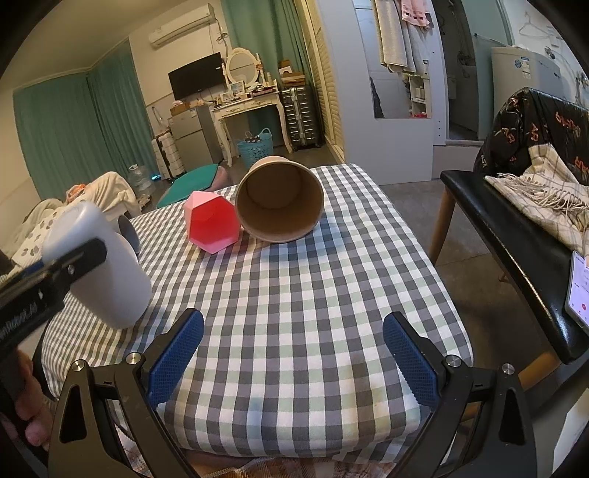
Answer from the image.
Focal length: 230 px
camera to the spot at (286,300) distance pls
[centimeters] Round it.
around 18 centimeters
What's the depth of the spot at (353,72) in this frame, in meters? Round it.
around 0.92 meters
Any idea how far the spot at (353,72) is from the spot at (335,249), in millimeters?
around 1202 millimeters
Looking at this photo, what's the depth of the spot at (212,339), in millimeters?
around 160 millimeters
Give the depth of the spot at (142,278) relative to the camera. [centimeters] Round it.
around 16 centimeters
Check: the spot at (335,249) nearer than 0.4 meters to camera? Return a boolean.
true
